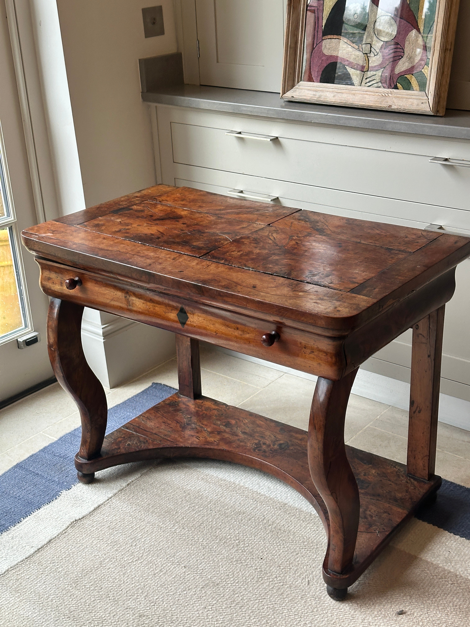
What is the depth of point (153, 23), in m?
2.605
